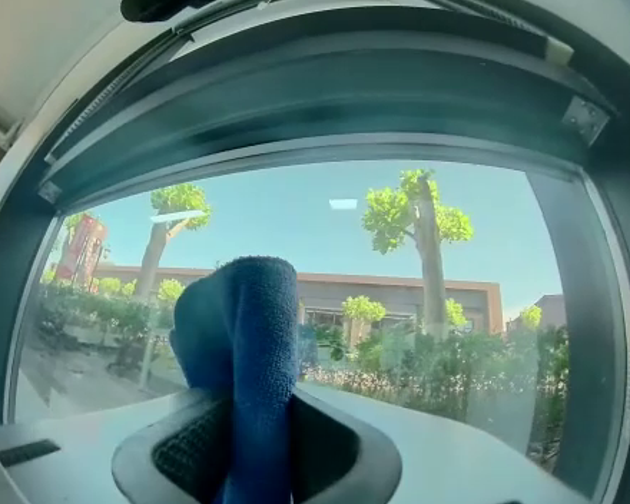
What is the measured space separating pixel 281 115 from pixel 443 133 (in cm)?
15.4

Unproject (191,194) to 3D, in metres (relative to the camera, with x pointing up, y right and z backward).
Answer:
(0.077, -0.150, -0.238)

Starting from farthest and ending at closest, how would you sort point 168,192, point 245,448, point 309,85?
point 168,192, point 309,85, point 245,448

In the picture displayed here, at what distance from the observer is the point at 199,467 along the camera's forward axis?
49mm

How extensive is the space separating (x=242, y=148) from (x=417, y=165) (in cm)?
18.1

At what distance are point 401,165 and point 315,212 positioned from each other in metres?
0.102

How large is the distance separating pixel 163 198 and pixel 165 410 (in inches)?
10.84

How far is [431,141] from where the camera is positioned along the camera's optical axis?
0.650ft

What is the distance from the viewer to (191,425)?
50 millimetres

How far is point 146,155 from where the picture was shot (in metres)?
0.214

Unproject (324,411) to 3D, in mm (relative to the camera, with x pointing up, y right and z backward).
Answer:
(-57, 6, -67)

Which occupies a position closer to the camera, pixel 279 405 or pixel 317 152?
pixel 279 405

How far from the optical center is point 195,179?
241mm

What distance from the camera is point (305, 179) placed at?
22.6 cm

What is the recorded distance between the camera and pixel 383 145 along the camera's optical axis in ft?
0.686

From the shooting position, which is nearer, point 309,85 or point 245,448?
point 245,448

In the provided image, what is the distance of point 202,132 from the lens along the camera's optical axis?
0.202 meters
